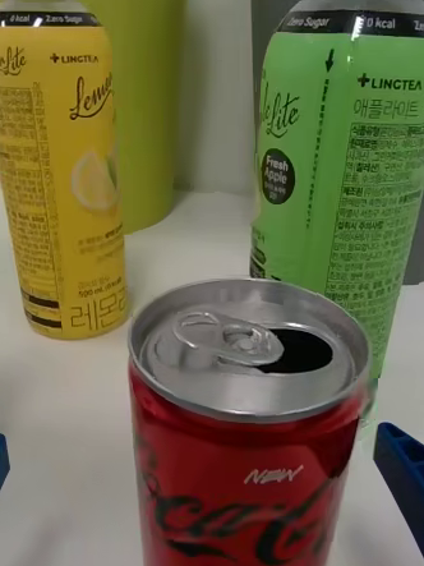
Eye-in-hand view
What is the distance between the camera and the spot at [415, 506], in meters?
0.120 meters
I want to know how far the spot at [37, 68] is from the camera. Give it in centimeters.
22.0 centimeters
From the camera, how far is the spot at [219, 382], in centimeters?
9.8 centimeters
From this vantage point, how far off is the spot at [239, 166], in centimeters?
52.6 centimeters
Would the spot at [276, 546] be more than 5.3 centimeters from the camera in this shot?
yes
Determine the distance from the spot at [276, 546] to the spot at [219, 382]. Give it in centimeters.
4.1 centimeters
